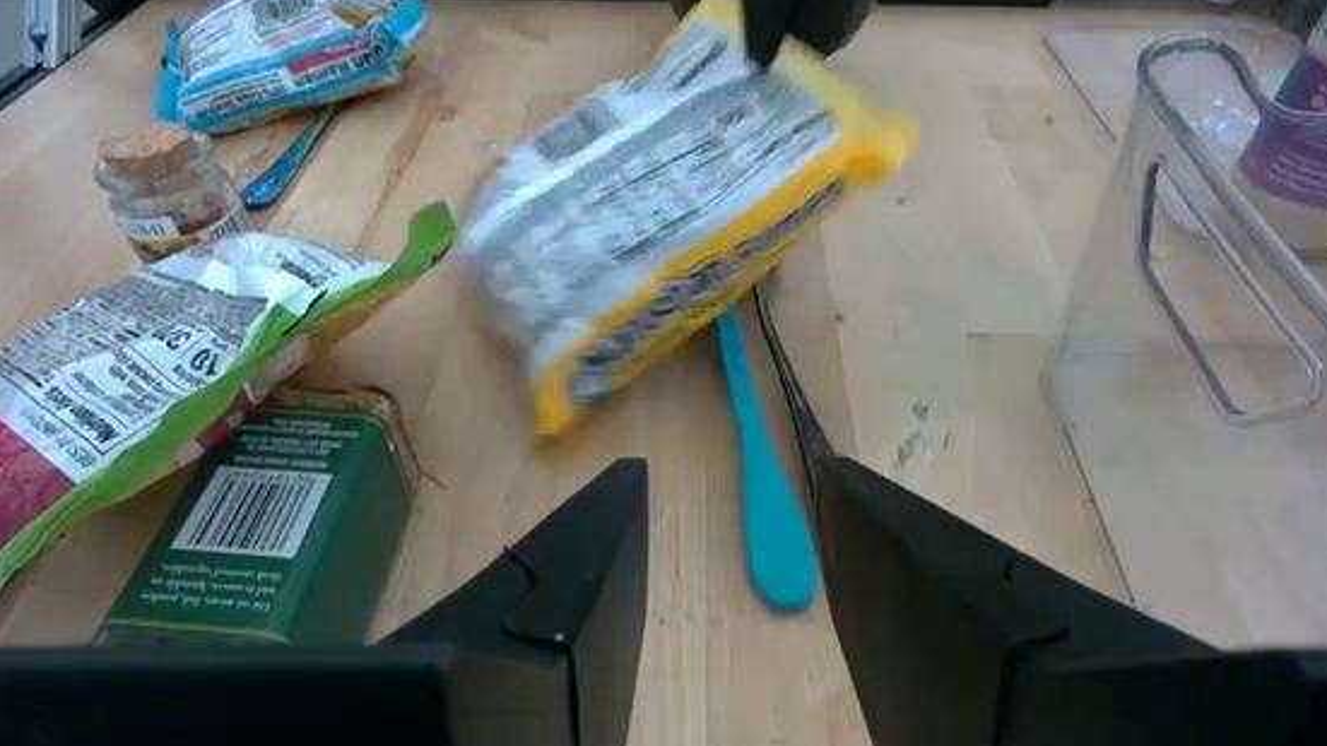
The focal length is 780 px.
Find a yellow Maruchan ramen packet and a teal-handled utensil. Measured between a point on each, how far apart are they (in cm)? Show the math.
Yellow Maruchan ramen packet: pixel (646, 205), depth: about 24.4 cm
Teal-handled utensil: pixel (781, 549), depth: about 21.5 cm
Offset in the image plane: about 10.7 cm
Depth offset = 24.4 - 21.5 = 2.9 cm
Distance = sqrt(offset in the image plane^2 + depth offset^2) = sqrt(10.7^2 + 2.9^2) = 11.1 cm
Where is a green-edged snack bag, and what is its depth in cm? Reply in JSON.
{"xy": [116, 388], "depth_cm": 17.5}
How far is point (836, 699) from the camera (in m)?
0.191
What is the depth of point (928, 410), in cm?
25.8
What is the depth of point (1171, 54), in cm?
21.2
